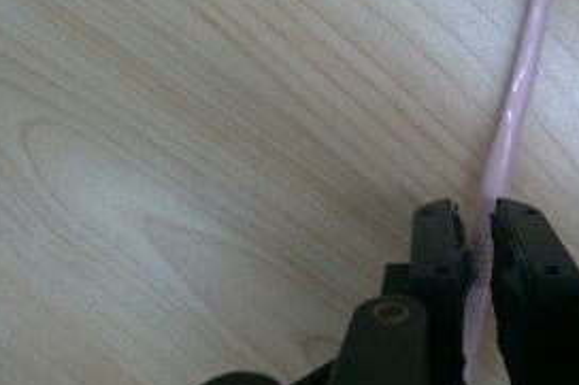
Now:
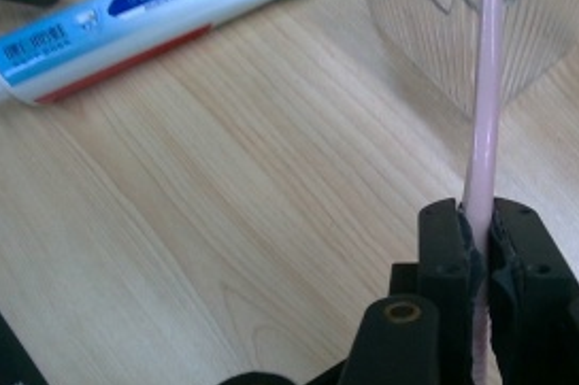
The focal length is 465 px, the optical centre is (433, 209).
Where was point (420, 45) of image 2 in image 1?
out of view
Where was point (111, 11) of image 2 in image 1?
out of view
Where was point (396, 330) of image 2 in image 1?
on the gripper
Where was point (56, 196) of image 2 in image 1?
out of view
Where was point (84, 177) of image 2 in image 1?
out of view
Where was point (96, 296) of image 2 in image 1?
out of view
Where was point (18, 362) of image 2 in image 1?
out of view
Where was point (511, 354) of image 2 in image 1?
on the gripper
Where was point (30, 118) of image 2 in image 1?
out of view
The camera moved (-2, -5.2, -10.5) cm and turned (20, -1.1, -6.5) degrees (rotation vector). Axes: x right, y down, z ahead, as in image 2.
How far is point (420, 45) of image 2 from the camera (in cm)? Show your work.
Same point in image 1: out of view, so can't triangulate
Depth: about 23.5 cm
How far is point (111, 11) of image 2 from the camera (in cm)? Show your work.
Same point in image 1: out of view, so can't triangulate
Depth: about 25.3 cm
